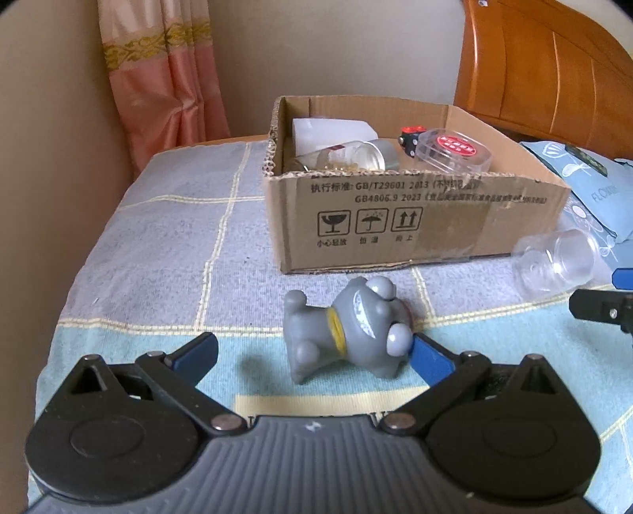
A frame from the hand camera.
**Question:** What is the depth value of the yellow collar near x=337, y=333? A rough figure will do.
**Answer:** 14 centimetres

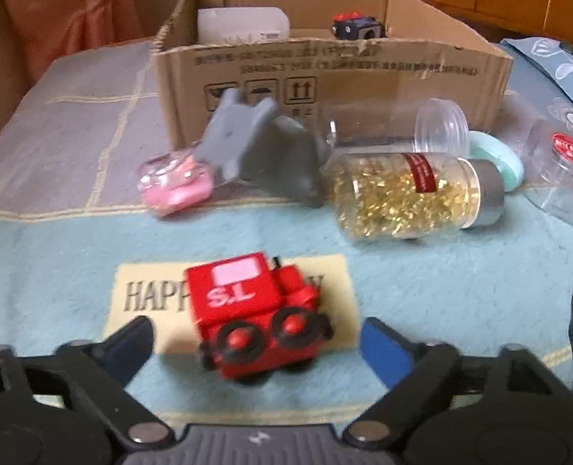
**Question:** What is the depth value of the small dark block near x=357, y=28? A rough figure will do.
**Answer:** 34 centimetres

